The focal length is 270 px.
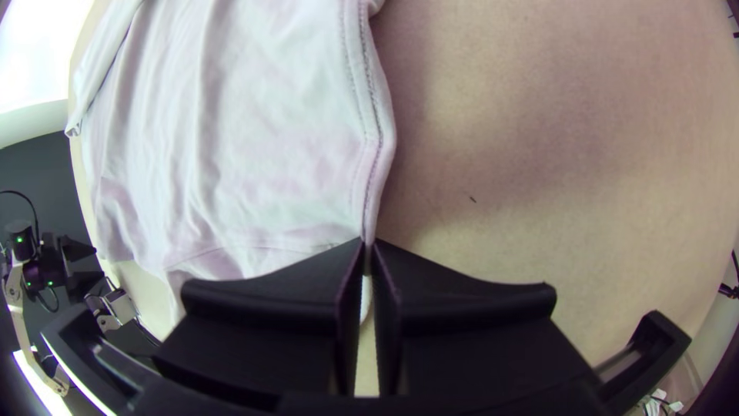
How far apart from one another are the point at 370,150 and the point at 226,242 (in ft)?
0.378

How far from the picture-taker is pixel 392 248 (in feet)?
0.289

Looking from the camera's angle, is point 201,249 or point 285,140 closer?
point 285,140

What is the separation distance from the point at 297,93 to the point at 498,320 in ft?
0.366

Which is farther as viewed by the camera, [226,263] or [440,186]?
[226,263]

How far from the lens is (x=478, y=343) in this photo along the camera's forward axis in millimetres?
34

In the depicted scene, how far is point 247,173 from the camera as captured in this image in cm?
13.2

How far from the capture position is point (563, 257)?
0.323 feet

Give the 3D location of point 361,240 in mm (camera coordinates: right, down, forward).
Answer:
(-3, 26, 103)

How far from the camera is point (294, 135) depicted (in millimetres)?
118

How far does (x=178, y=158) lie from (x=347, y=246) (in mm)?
151

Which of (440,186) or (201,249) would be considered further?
(201,249)

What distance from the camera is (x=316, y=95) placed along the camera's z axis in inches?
4.27

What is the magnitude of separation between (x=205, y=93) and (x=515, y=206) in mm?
177

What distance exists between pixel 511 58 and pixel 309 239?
4.94 inches

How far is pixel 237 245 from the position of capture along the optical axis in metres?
0.147

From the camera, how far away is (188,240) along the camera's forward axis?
16.4 cm

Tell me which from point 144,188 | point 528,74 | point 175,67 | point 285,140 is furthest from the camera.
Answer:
point 144,188

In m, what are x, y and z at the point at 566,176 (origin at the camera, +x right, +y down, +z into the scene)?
(0.087, 0.000, 0.092)

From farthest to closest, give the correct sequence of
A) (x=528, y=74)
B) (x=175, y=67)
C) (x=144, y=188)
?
(x=144, y=188) > (x=175, y=67) > (x=528, y=74)

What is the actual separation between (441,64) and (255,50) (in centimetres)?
9.1

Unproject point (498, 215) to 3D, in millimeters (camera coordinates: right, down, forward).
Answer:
(57, 17, 105)

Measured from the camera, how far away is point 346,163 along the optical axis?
0.112 metres
